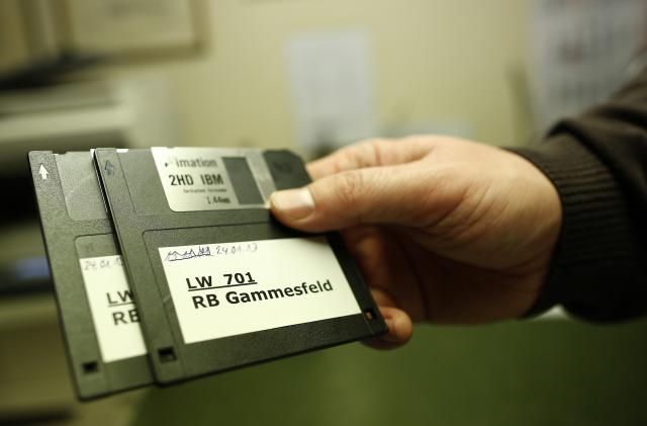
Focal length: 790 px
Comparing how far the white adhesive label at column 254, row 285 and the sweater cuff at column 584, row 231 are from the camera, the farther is the sweater cuff.
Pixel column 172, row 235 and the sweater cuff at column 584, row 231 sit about 20.2 centimetres from each other.
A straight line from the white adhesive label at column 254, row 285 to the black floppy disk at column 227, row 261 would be 1.4 centimetres long.
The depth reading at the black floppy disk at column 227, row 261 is 29.6 centimetres.
